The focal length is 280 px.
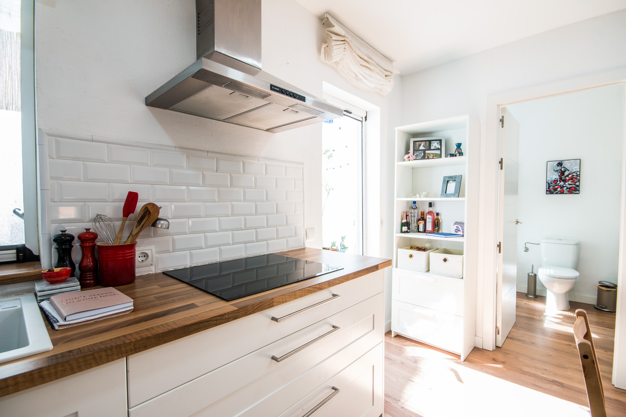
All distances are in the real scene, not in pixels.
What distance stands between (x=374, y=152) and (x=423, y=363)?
1847 millimetres

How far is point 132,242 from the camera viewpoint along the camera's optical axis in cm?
114

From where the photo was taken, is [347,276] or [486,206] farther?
[486,206]

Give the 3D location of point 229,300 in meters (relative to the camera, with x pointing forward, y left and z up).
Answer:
(0.90, 0.27, -0.29)

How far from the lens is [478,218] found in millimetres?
2518

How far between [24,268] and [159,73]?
91cm

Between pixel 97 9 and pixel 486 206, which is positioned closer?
pixel 97 9

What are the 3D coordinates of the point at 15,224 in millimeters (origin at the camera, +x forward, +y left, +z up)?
(1058, 1107, -59)

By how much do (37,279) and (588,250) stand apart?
4.91 m

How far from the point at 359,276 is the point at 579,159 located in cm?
377

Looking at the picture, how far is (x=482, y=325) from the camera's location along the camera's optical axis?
2529mm

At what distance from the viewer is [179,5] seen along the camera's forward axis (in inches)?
51.9

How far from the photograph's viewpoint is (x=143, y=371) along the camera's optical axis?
683 mm

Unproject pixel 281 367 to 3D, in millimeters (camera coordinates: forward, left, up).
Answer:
(999, 111, -560)

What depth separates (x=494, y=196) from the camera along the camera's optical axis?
2.44m

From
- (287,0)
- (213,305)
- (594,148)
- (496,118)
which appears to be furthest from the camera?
(594,148)

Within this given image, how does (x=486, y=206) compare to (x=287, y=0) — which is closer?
(x=287, y=0)

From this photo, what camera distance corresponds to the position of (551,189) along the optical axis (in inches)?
142

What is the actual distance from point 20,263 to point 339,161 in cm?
214

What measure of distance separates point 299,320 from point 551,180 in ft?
13.3

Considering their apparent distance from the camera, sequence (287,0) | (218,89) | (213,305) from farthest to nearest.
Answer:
1. (287,0)
2. (218,89)
3. (213,305)

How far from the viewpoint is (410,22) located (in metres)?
2.05

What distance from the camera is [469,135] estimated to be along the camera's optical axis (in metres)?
2.35
